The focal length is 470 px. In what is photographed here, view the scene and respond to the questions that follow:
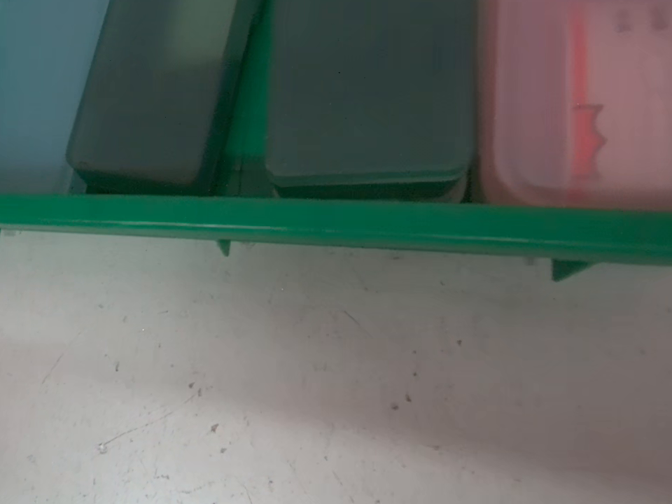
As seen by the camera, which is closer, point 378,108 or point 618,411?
point 378,108

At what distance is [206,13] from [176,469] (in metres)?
0.200

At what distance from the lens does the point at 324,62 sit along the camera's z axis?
195 millimetres

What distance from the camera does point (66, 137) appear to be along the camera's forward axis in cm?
21.4

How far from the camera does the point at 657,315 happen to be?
22.3 cm

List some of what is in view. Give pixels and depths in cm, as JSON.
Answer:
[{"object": "green plastic storage box", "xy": [190, 222], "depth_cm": 16.2}, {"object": "plain dark case", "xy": [365, 28], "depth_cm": 19.8}, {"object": "wide frosted pink case", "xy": [627, 51], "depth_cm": 19.6}, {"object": "pale blue case", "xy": [44, 51], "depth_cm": 22.6}]

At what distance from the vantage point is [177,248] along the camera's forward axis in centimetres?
22.2

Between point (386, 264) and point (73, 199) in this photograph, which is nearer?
point (73, 199)

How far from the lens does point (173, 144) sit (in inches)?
8.06

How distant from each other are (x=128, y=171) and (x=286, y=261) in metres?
0.083

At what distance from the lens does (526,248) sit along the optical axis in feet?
0.541

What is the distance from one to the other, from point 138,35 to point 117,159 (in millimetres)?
63

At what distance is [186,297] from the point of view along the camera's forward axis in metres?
0.217

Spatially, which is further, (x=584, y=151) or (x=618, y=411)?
(x=618, y=411)

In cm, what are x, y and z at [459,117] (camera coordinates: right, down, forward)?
(3.9, -4.3, 18.7)

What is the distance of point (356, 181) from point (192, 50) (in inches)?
4.15

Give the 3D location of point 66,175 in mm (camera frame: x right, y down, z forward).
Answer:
(-131, -36, 207)

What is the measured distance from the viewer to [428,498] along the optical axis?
201mm
